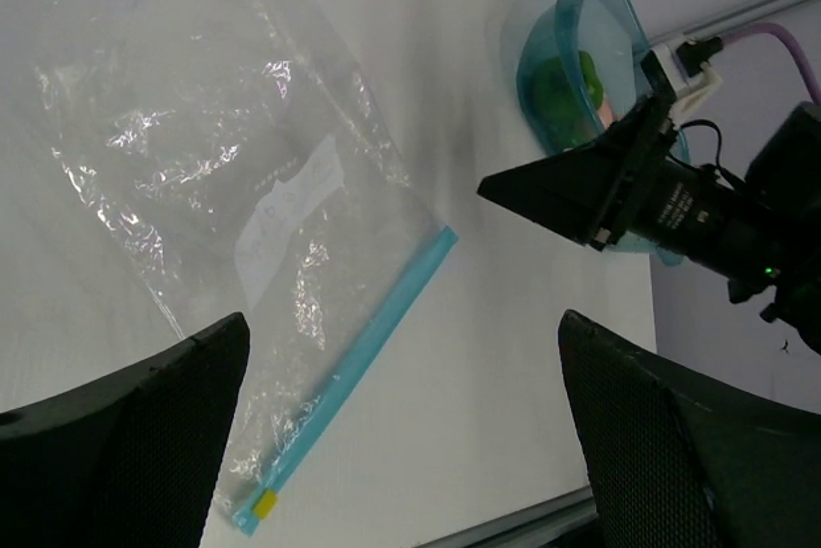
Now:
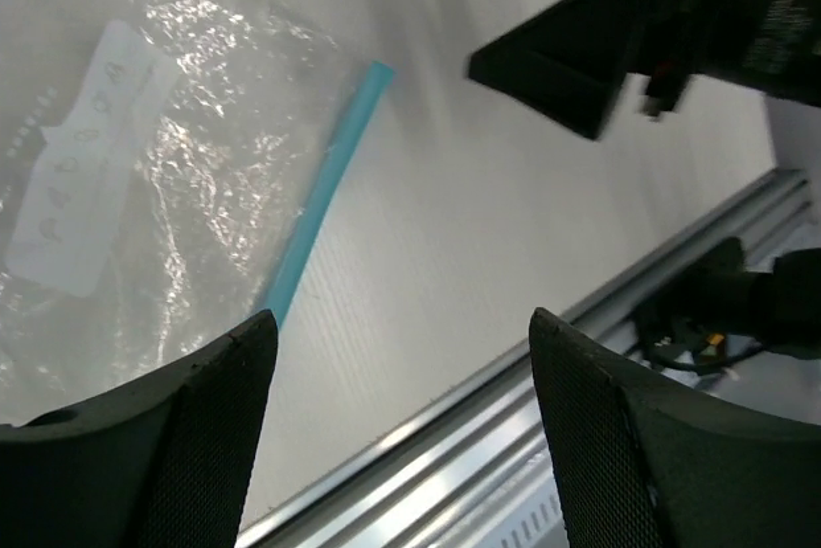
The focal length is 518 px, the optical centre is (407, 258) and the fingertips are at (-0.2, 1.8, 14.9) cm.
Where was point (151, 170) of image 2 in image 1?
[306, 236]
